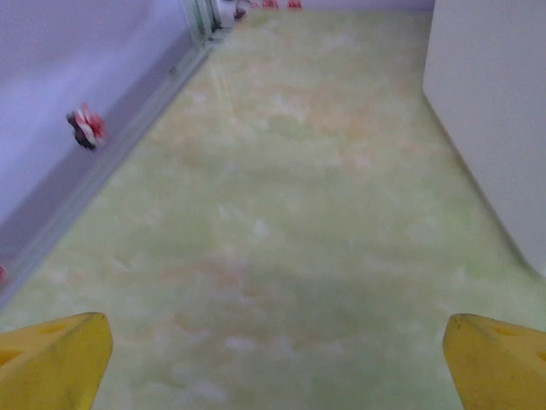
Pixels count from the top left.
<question>The surface at (72,387) is how far from the surface at (20,202)? (Unit: centimeters) Number only.</question>
<answer>26.0</answer>
<question>The surface at (325,161) is how far from the surface at (131,254)? (Unit: centimeters) Number only.</question>
<answer>14.6</answer>
<question>The surface at (431,143) is how far from the surface at (399,83)? (Unit: centimeters) Number only.</question>
<answer>7.9</answer>
<question>From the camera, how far is the surface at (131,254)? (Unit: centimeters) Number only.</question>
<answer>21.4</answer>
<question>Between the surface at (399,83) and the surface at (37,257), which is at greater depth?</question>
<answer>surface at (399,83)</answer>
<question>Is the surface at (20,202) nearer than 70 centimeters to the camera or not? Write 1 for yes and 0 for no.</question>
<answer>1</answer>
<question>Is the surface at (325,161) nearer to the point the photo was taken from than the surface at (72,387)? Write 1 for yes and 0 for no.</question>
<answer>0</answer>
